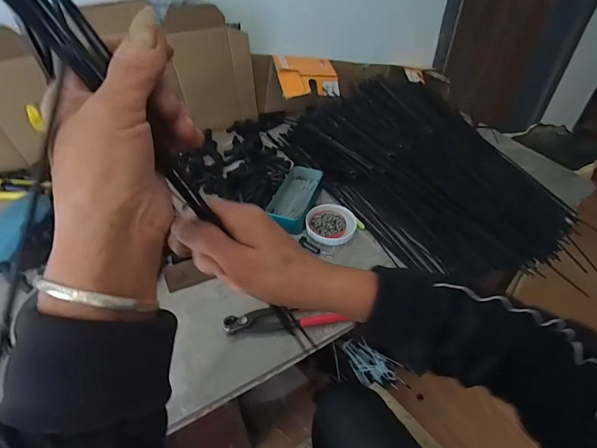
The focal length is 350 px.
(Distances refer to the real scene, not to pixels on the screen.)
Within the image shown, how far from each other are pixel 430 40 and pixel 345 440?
1.185 m

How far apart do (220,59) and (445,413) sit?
122.9 centimetres

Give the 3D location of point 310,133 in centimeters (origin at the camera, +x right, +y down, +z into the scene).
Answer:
(3.0, -20.8, 80.2)

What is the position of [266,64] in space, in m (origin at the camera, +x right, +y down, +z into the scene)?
(-0.076, -0.392, 0.869)

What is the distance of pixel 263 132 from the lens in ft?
2.961

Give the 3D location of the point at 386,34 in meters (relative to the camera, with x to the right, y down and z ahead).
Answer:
(0.314, -0.675, 1.215)

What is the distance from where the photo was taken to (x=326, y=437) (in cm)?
56.6

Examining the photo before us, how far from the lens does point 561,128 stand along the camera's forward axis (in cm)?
105.3

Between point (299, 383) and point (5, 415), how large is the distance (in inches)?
44.97

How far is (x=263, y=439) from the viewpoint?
1.098 metres

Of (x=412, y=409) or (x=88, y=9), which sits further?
(x=412, y=409)

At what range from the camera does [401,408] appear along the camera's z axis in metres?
1.163

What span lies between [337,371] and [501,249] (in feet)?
2.778

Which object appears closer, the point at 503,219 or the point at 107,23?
the point at 503,219

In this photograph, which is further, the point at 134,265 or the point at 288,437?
the point at 288,437

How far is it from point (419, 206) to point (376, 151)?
6.09 inches

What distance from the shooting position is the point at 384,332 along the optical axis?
0.273m

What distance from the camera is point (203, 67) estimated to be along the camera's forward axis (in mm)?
783

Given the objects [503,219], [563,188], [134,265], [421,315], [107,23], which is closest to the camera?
[134,265]

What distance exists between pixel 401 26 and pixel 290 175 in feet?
2.709

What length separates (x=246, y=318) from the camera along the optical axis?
1.561 feet

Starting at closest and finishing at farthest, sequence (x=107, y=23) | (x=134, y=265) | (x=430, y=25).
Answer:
(x=134, y=265) < (x=107, y=23) < (x=430, y=25)

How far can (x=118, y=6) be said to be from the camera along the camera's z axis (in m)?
0.640
